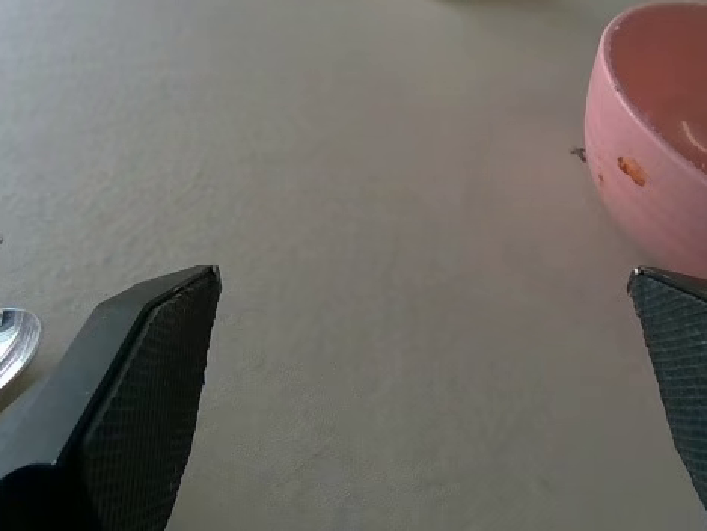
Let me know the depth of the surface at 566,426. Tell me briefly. The surface at 566,426 lies at roughly 6.6 in from the camera.
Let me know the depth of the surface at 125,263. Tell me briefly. The surface at 125,263 lies at roughly 7.1 in from the camera.
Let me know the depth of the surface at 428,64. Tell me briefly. The surface at 428,64 lies at roughly 10.6 in from the camera.
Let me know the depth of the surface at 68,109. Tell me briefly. The surface at 68,109 lies at roughly 8.6 in from the camera.
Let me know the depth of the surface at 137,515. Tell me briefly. The surface at 137,515 lies at roughly 2.8 in from the camera.
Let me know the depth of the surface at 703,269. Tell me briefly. The surface at 703,269 lies at roughly 6.3 in from the camera.
